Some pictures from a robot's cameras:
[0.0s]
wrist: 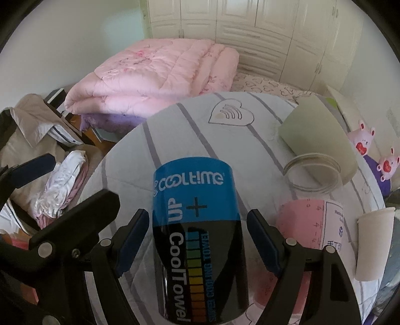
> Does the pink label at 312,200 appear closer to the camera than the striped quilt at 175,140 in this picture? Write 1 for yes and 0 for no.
1
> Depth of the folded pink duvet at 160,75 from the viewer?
about 596 mm
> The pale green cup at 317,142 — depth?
about 114 mm
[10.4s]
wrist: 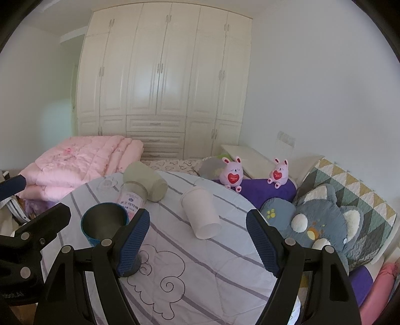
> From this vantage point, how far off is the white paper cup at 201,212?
about 275 mm
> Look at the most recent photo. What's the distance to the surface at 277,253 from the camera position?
about 63 mm
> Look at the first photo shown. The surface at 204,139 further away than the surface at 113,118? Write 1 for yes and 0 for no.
0
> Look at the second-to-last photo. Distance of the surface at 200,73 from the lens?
about 661 mm
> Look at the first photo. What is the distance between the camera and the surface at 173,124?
about 196 mm
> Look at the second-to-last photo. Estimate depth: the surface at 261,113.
about 207 mm
